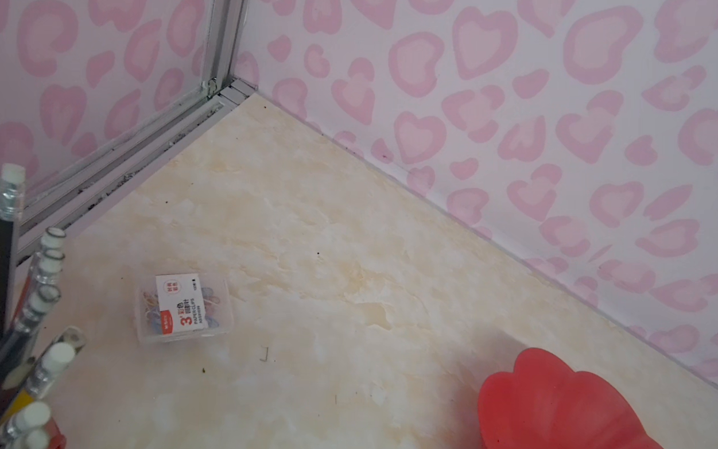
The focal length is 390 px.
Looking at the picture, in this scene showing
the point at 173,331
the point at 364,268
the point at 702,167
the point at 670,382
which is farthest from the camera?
the point at 670,382

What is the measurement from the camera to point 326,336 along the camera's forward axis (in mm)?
355

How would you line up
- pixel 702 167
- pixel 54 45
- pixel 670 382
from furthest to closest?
pixel 670 382, pixel 702 167, pixel 54 45

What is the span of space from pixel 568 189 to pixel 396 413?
0.38 meters

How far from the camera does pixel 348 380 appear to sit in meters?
0.34

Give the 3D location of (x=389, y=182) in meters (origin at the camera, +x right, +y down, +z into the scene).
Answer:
(0.042, -0.054, 0.561)

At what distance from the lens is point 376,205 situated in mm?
514

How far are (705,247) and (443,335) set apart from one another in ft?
1.27

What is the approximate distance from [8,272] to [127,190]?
245 mm

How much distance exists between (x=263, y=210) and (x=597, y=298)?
0.53 meters

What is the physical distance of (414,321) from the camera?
1.365 ft

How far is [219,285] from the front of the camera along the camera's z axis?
1.099 feet

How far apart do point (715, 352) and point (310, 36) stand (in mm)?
744

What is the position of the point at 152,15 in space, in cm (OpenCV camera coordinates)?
(-22.1, -20.5, 41.5)

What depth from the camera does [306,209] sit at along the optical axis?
0.45 m

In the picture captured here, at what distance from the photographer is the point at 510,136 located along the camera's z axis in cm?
52.9

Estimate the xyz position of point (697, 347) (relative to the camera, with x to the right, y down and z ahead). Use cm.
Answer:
(52.0, 18.0, 61.6)

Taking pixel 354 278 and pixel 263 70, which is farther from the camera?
pixel 263 70

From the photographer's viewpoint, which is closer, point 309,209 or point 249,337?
point 249,337

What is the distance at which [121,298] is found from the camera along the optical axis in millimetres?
293

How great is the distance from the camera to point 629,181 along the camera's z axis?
51.8 cm

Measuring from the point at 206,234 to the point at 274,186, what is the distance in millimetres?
109

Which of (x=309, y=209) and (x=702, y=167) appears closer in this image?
(x=309, y=209)
